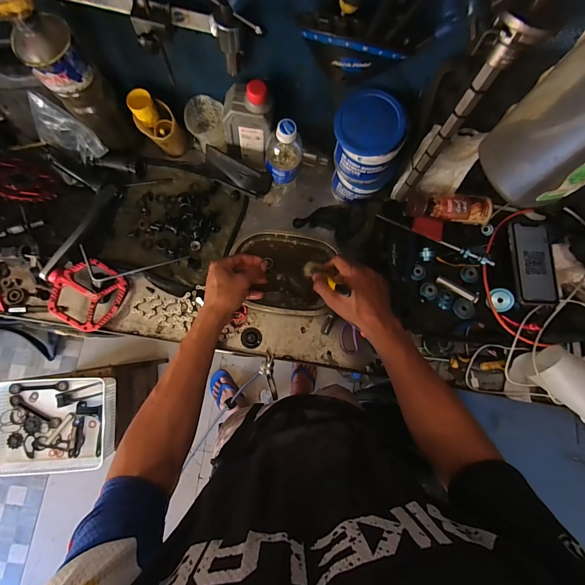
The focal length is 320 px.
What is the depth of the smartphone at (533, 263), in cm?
55.9
